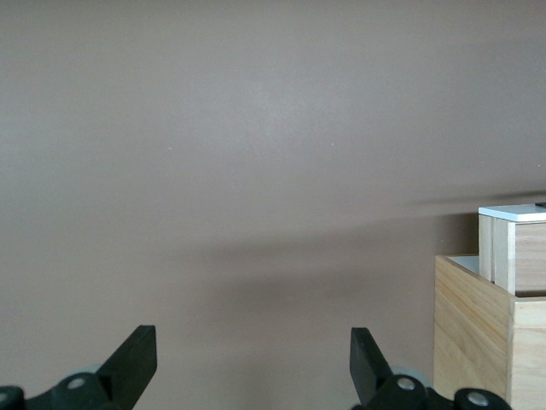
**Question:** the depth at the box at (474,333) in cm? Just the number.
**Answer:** 45.9

